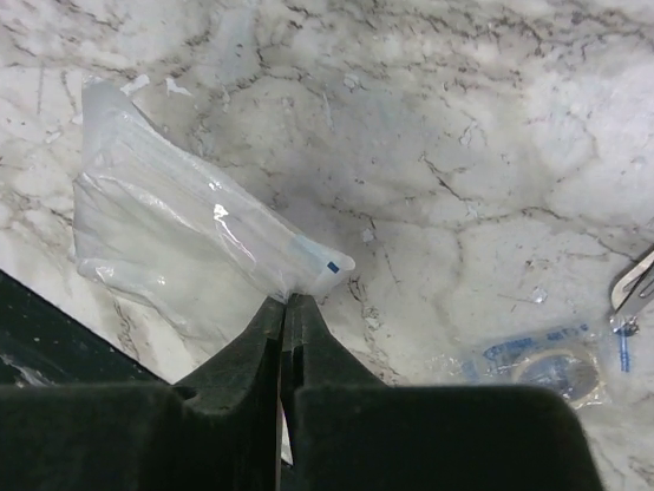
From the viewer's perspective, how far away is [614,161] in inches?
7.50

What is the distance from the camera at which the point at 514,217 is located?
20.8 cm

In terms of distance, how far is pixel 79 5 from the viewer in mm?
254

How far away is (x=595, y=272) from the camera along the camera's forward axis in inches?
7.97

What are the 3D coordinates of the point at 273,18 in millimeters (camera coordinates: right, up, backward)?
(-26, 109, -221)

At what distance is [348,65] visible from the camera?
215 mm

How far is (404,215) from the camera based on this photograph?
0.223m

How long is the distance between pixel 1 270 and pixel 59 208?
0.274 feet

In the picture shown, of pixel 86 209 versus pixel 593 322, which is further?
pixel 593 322

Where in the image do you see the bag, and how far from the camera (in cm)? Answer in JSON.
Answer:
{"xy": [180, 231], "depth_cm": 14.5}

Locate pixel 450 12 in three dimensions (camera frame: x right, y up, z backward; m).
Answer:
(0.052, 0.099, -0.197)

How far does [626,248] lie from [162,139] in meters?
0.187

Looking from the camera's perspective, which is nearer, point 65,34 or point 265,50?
point 265,50

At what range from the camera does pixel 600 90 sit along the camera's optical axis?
18.7cm

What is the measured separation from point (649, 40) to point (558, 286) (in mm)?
102

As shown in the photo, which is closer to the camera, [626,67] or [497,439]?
[497,439]

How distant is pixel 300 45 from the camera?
0.723 feet
